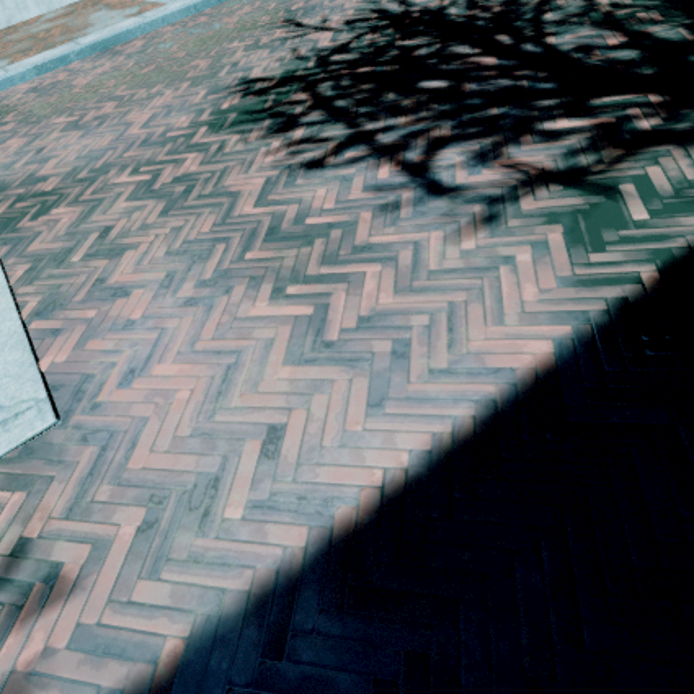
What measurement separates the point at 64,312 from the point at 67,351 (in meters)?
0.41

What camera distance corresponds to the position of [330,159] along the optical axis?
3.91 m

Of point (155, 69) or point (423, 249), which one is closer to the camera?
point (423, 249)

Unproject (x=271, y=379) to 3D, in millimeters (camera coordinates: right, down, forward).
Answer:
(-361, 149, 2449)

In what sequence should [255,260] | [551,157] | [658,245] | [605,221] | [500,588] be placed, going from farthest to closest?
[551,157]
[255,260]
[605,221]
[658,245]
[500,588]

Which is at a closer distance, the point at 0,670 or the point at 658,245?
the point at 0,670

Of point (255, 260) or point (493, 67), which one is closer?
point (255, 260)

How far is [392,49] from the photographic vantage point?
539cm

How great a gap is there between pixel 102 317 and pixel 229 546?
1.77 m

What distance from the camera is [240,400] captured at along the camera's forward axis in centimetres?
239

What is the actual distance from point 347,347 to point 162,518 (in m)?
1.10

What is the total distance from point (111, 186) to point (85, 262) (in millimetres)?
1138

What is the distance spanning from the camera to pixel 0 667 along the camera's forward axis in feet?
5.71

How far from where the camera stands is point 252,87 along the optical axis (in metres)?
5.42

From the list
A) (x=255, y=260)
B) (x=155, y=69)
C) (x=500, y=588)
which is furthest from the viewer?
(x=155, y=69)

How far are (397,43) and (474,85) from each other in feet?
5.36

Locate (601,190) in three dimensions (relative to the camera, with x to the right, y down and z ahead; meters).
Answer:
(1.42, -0.89, 3.04)

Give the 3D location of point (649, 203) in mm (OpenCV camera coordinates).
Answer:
(1590, -771, 2882)

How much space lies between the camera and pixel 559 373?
222 centimetres

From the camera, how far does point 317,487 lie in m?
2.02

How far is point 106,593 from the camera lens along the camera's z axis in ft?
6.10

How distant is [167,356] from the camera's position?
268 centimetres

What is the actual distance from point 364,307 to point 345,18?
18.4ft
